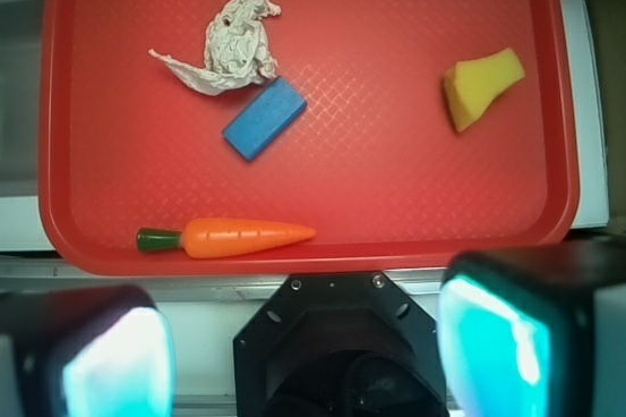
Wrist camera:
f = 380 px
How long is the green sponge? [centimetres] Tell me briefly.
6.9 cm or so.

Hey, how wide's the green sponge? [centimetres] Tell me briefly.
The green sponge: about 4.0 cm.

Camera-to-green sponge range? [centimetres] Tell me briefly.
About 27.7 cm from the camera.

